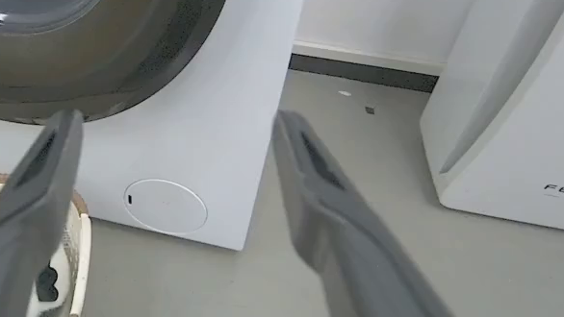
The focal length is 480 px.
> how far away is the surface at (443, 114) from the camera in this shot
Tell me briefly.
It's 34.1 inches away.
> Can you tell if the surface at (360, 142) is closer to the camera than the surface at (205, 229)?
No
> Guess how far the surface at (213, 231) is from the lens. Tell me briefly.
Close to 25.8 inches.
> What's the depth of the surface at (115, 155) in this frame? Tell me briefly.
I'd estimate 22.2 inches.
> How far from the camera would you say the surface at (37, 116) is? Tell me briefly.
Around 18.6 inches.
